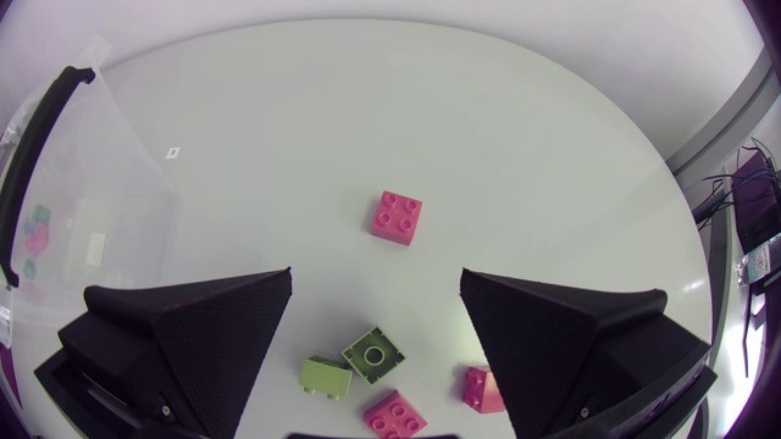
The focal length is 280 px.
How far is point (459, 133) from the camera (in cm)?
26.6
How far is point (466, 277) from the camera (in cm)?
10.3
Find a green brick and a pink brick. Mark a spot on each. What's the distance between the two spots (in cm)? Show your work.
Green brick: pixel (372, 355), depth ~ 16.5 cm
Pink brick: pixel (394, 223), depth ~ 20.3 cm
Gap in the image plane ~ 8.7 cm
Depth gap = 20.3 - 16.5 = 3.8 cm
Total distance = sqrt(gap in the image plane**2 + depth gap**2) = sqrt(8.7**2 + 3.8**2) = 9.5 cm
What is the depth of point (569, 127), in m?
0.284
